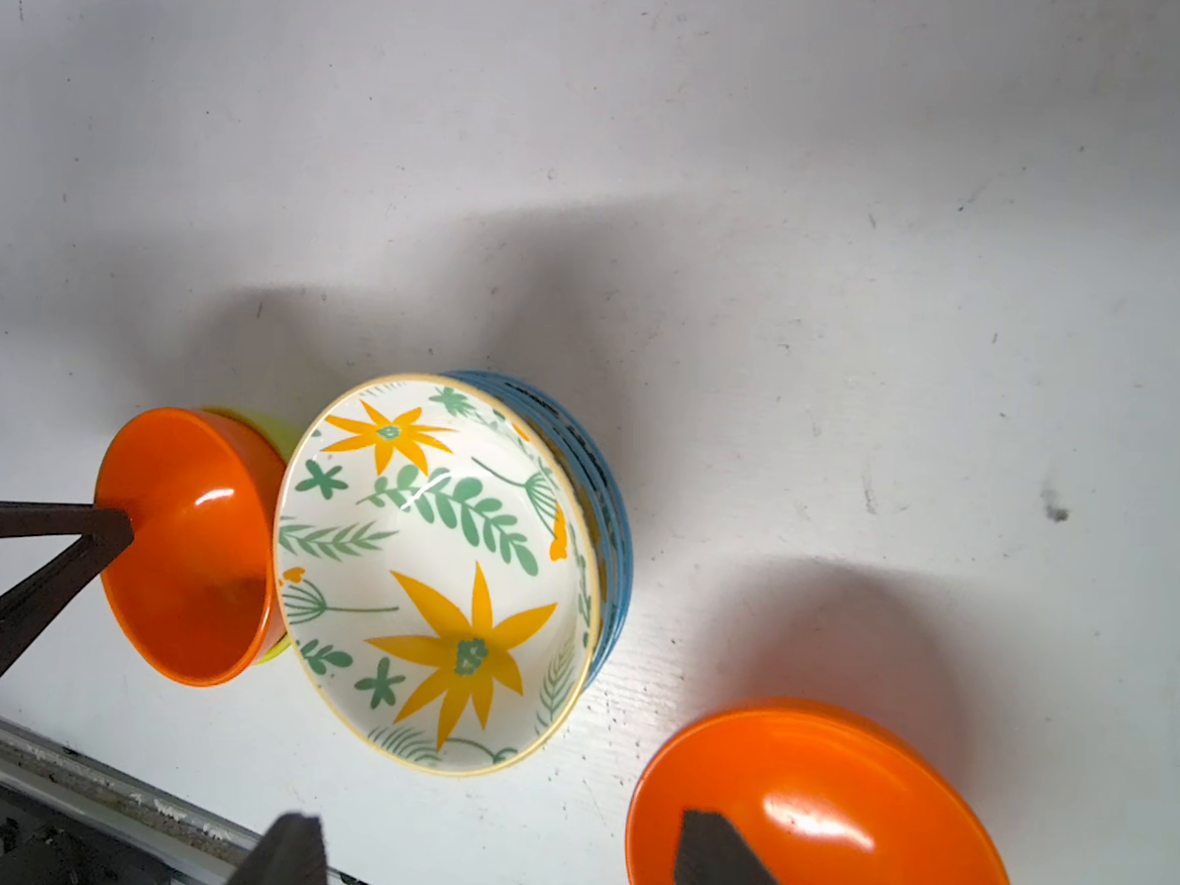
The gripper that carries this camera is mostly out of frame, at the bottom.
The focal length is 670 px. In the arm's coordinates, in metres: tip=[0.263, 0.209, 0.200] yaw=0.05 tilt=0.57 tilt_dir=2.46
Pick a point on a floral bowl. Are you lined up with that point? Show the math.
Floral bowl: at (432, 539)
Where the gripper would land: (704, 564)
Offset right in the picture ~ -0.098 m
Offset up in the picture ~ 0.009 m
Picture right, in the arm's axes = (cos(yaw), sin(yaw)) = (cos(0.05), sin(0.05)) = (0.999, 0.050)
Picture up, in the arm's axes = (-sin(yaw), cos(yaw)) = (-0.050, 0.999)
Move = offset right * picture right + offset up * picture up = -0.098 * (0.999, 0.050) + 0.009 * (-0.050, 0.999) = (-0.098, 0.004) m
New position = tip + move = (0.263, 0.209) + (-0.098, 0.004) = (0.165, 0.213) m
Distance to move = sqrt((-0.098)**2 + 0.004**2) = 0.098 m
Lined up (within 0.02 m)? 0.098 >= 0.02, so no
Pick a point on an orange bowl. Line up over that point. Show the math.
Orange bowl: at (855, 825)
Where the gripper would land: (704, 564)
Offset right in the picture ~ 0.056 m
Offset up in the picture ~ -0.078 m
Picture right, in the arm's axes = (cos(yaw), sin(yaw)) = (cos(0.05), sin(0.05)) = (0.999, 0.050)
Picture up, in the arm's axes = (-sin(yaw), cos(yaw)) = (-0.050, 0.999)
Move = offset right * picture right + offset up * picture up = 0.056 * (0.999, 0.050) + (-0.078) * (-0.050, 0.999) = (0.060, -0.075) m
New position = tip + move = (0.263, 0.209) + (0.060, -0.075) = (0.323, 0.134) m
Distance to move = sqrt(0.060**2 + (-0.075)**2) = 0.096 m
Lined up to begin with (within 0.02 m)? 0.096 >= 0.02, so no
